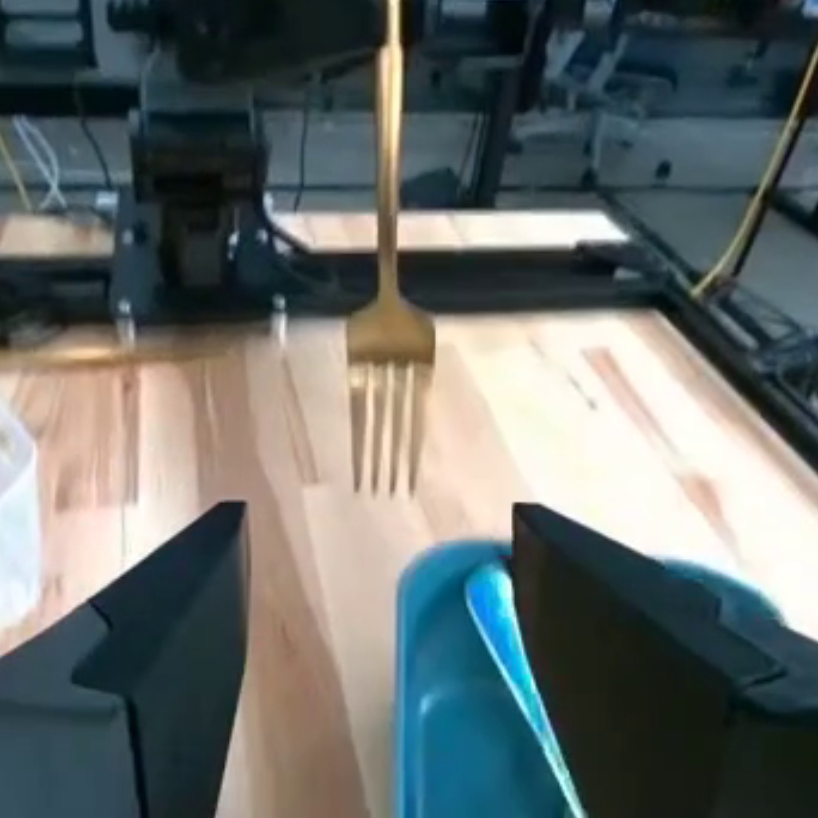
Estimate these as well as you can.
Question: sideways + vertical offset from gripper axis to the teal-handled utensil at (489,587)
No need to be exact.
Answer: 6 cm right / 12 cm down

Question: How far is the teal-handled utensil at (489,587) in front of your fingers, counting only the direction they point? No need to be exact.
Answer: 16 cm

